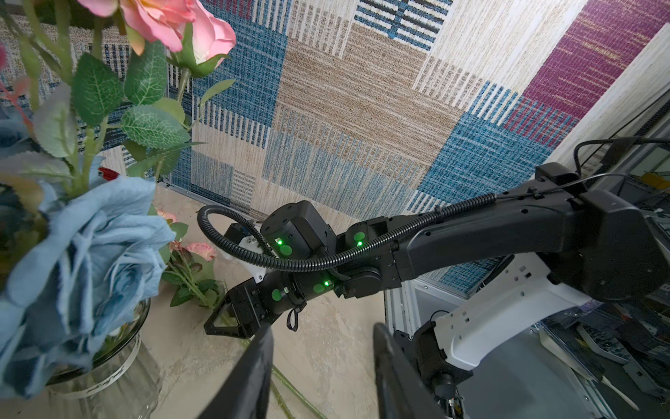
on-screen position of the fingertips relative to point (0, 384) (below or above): above
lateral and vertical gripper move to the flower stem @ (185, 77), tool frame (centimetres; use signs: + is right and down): (-13.8, -8.7)
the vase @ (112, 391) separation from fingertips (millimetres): 280
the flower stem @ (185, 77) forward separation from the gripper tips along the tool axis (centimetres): 19.9
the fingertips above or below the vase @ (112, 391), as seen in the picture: above
